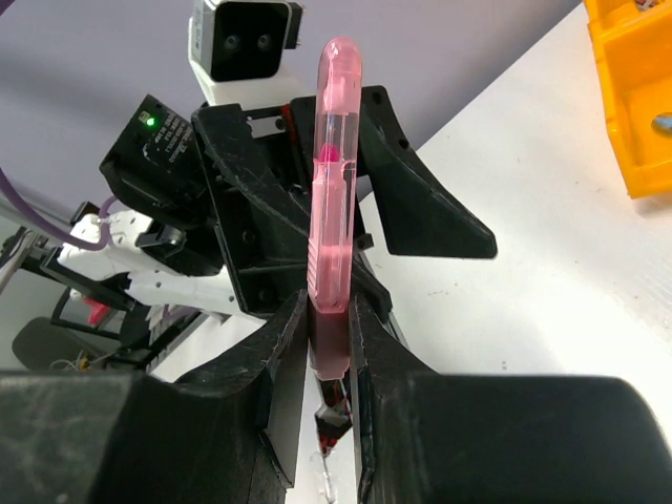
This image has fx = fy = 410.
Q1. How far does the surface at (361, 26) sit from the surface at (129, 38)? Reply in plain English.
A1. Close to 31.7 cm.

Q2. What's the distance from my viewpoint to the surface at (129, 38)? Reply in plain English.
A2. Looks like 52.4 cm.

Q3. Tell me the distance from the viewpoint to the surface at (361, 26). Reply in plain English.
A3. Close to 60.3 cm.

